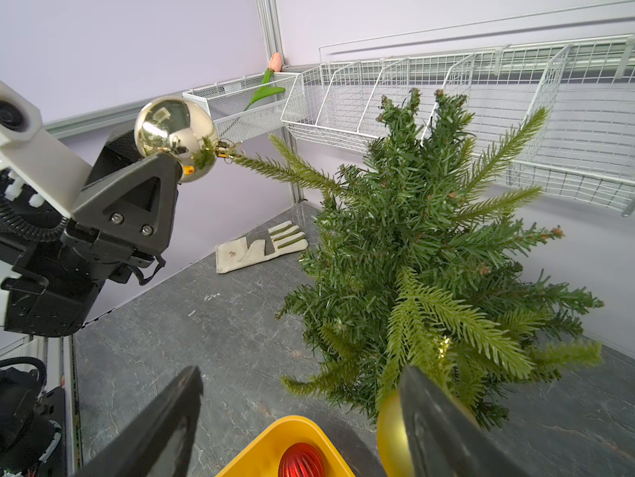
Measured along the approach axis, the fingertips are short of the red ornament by 11 centimetres.
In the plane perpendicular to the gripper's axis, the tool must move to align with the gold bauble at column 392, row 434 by 5 centimetres right and 7 centimetres down.
